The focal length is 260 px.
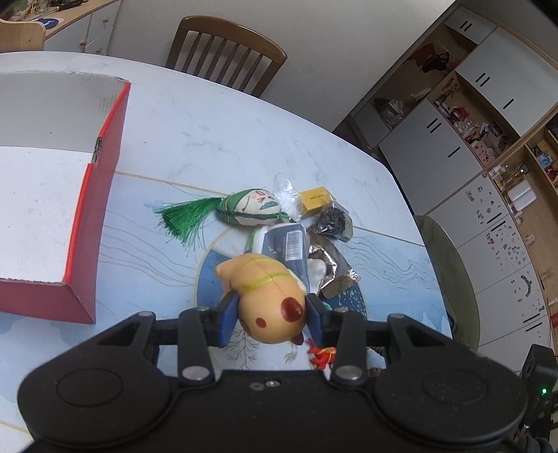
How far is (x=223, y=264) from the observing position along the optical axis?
0.173 m

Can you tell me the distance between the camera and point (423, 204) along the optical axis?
2.001 meters

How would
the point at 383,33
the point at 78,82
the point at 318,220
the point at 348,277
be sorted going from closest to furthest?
the point at 78,82 < the point at 348,277 < the point at 318,220 < the point at 383,33

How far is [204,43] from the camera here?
78.1cm

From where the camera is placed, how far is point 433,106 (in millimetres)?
1907

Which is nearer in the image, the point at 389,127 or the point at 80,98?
the point at 80,98

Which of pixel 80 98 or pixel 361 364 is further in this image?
pixel 80 98

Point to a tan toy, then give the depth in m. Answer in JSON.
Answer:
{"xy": [268, 300], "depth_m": 0.137}

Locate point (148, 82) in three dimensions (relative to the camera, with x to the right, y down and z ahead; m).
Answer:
(-0.224, -0.279, 0.366)

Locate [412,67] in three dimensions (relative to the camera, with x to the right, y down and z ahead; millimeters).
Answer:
(1589, -1948, 2177)

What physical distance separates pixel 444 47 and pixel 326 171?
3076 mm

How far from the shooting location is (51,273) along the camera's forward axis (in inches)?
6.69

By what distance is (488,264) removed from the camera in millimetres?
1411

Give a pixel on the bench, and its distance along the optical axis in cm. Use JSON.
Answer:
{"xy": [216, 115], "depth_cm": 40.6}

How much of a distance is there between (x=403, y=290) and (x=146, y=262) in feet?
1.388

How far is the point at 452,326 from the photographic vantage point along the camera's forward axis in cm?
52.2

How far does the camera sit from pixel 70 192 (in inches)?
8.38

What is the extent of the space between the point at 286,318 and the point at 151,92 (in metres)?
0.423

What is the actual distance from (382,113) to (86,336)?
3.070 metres
